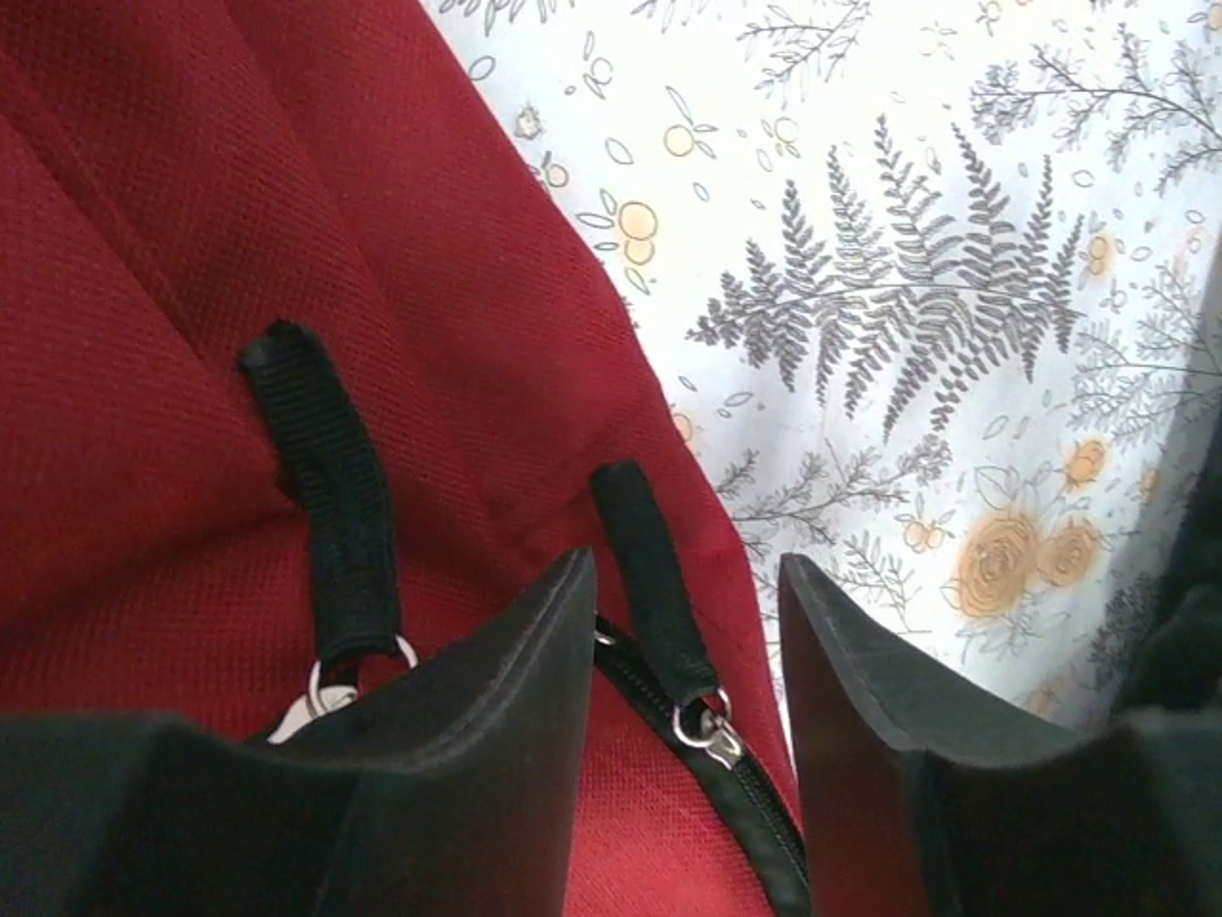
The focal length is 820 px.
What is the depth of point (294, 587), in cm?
13.8
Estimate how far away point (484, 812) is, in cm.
6.9
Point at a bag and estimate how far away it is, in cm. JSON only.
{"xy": [207, 180], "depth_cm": 13.3}
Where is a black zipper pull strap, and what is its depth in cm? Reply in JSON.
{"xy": [308, 411], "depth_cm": 14.2}
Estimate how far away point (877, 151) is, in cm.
24.9
